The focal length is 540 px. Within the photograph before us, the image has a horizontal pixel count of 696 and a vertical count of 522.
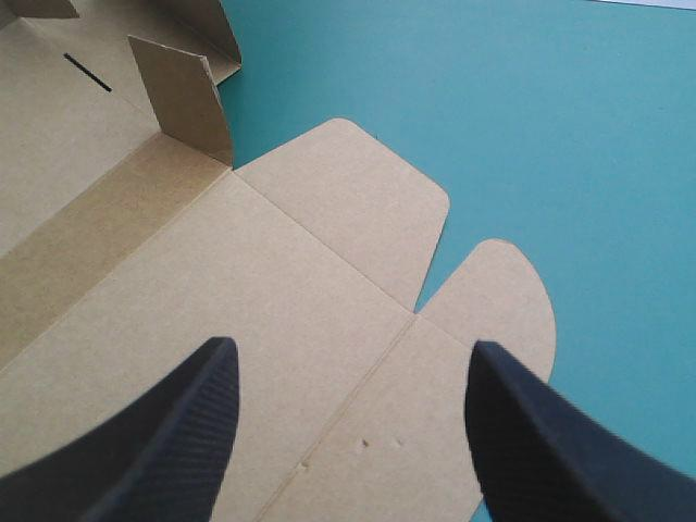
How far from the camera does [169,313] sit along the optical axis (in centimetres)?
37.5

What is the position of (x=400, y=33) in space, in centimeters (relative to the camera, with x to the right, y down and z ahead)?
(5.4, -20.1, 53.6)

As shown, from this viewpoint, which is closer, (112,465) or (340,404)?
(112,465)

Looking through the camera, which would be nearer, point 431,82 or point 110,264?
point 110,264

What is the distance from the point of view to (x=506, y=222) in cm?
42.9

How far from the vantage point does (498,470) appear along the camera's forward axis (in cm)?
10.0

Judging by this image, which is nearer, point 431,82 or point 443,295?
point 443,295

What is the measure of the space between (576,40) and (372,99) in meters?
0.215

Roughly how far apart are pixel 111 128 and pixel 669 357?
0.466m

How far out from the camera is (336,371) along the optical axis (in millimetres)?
365

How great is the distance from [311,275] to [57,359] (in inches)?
7.02

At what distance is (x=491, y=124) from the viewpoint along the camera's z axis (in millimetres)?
478

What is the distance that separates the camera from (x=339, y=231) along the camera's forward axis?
423 millimetres

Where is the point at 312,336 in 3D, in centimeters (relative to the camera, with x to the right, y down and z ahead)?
(-2.4, 7.1, 37.7)

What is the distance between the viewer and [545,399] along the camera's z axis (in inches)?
3.66

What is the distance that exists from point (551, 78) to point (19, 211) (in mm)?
470

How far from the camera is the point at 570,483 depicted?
0.071m
